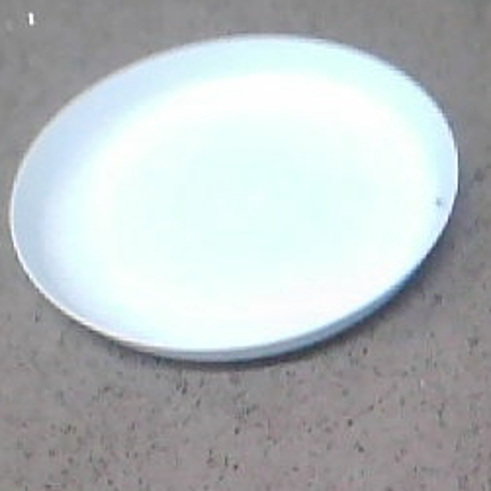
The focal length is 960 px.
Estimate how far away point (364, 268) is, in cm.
38.0
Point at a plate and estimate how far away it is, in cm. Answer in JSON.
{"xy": [235, 192], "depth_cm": 41.4}
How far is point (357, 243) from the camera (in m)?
0.391
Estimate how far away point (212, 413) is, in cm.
34.9
